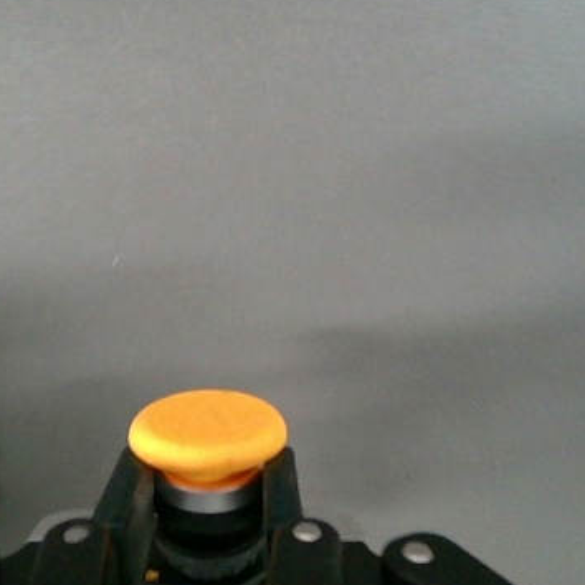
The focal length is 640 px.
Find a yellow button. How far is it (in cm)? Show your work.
Position in the image: (207, 438)
Edges: (129, 439), (286, 439)
Span in the image = 286 - 129 = 157 px
Real span ~ 3.8 cm
Distance = focal length * real span / span in the image = 640 * 3.8 / 157 = 15.5 cm
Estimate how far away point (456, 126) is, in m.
0.235
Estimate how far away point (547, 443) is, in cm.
26.6
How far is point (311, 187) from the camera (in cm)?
24.2
